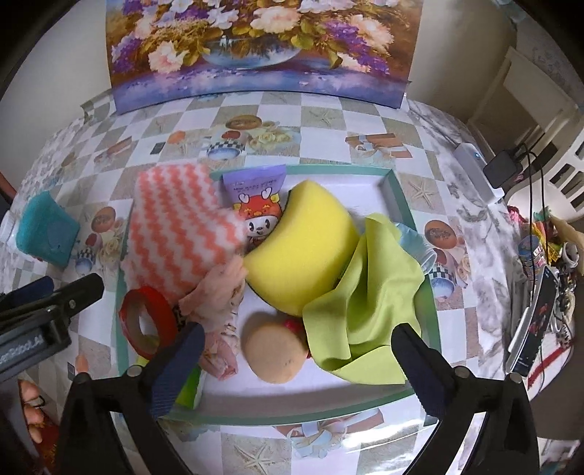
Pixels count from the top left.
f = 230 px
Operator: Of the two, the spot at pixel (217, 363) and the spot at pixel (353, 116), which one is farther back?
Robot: the spot at pixel (353, 116)
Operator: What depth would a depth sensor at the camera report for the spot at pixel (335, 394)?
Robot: 17 cm
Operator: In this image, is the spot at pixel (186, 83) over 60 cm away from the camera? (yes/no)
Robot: no
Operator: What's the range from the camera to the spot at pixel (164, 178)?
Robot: 19 cm
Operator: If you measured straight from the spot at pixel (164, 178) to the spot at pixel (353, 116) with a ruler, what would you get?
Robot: 29 cm
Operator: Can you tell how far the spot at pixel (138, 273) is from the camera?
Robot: 14 cm
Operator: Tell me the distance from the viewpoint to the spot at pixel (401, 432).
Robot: 16 cm
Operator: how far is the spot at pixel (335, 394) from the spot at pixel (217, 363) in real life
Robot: 11 cm
